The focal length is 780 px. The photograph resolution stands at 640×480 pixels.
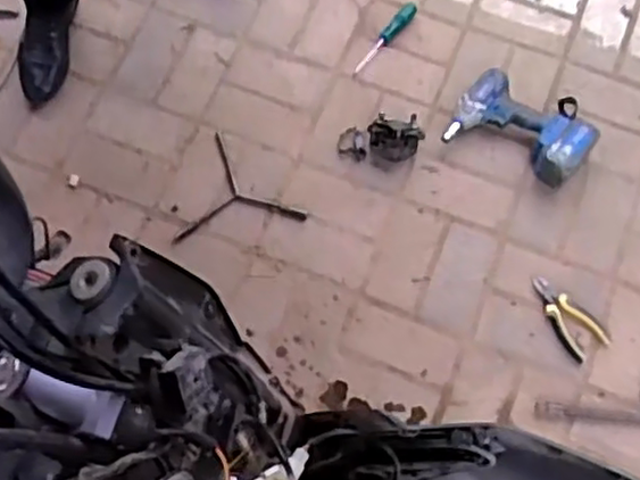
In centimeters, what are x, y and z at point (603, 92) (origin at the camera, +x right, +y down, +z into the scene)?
(53.8, -28.0, 150.4)

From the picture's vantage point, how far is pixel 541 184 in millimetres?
1432

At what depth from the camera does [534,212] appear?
4.681 feet

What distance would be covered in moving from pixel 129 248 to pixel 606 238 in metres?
1.094

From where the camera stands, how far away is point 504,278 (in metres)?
1.397

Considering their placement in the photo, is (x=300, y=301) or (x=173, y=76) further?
(x=173, y=76)

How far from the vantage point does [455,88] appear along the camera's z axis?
59.96 inches

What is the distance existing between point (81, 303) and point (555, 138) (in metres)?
1.052

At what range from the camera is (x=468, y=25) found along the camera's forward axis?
1.535m

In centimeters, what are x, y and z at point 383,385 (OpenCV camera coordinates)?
(10.9, 24.8, 133.4)

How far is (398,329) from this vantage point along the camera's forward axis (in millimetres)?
1349

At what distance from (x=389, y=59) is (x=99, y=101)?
1.855 ft

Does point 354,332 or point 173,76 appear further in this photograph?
point 173,76

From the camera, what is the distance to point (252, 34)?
1527 millimetres

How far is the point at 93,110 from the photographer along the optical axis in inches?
58.84

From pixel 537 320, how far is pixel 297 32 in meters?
0.711

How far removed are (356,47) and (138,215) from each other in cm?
52.9

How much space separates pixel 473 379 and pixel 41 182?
2.786ft

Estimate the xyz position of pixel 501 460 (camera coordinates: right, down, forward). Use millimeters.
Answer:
(185, 223, 792)

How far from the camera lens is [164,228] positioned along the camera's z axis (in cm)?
141.0

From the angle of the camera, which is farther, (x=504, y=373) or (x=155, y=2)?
(x=155, y=2)
